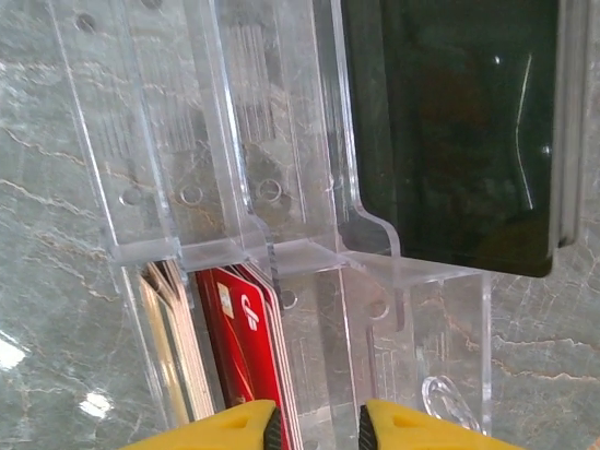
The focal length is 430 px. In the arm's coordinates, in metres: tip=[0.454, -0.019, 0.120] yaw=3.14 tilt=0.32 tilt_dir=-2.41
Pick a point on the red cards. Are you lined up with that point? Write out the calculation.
Red cards: pixel (245, 372)
Where the gripper would land: (300, 367)
Error right in the image ≈ -0.014 m
Error up in the image ≈ -0.011 m
Image right, in the arm's axes = (cos(yaw), sin(yaw)) = (cos(3.14), sin(3.14)) = (-1.000, 0.002)
Image up, in the arm's axes = (-sin(yaw), cos(yaw)) = (-0.002, -1.000)
Move = error right × image right + error up × image up = -0.014 × (-1.000, 0.002) + (-0.011) × (-0.002, -1.000) = (0.014, 0.011) m
Target = tip + move = (0.454, -0.019) + (0.014, 0.011) = (0.468, -0.008) m
Length of the move = √(0.014² + 0.011²) = 0.018 m
Lined up (within 0.02 m)? 0.018 < 0.02, so yes
